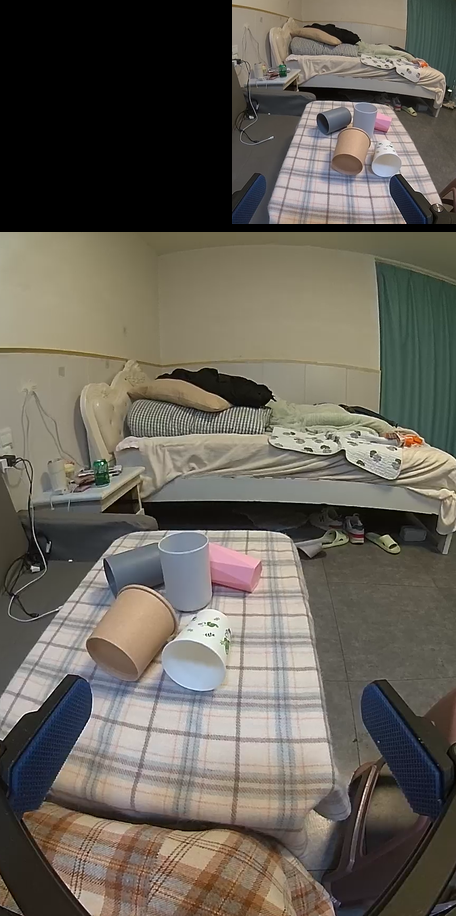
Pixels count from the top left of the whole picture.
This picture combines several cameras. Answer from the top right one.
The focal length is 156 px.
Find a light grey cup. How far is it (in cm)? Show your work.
Location: (364, 117)
Opposite edges: (353, 117), (375, 121)
Apparent size = √((375 - 353)² + (121 - 117)²) = 22 px
True size ≈ 6.6 cm
Depth = focal length × true size / apparent size = 156 × 6.6 / 22 = 46.8 cm
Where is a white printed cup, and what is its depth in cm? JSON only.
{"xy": [385, 159], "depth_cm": 33.6}
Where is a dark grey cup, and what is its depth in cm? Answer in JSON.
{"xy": [333, 120], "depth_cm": 47.6}
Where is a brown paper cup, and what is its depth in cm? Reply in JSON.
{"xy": [351, 151], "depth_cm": 33.0}
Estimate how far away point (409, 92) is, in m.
1.588
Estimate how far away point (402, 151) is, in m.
0.433
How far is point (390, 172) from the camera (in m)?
0.347
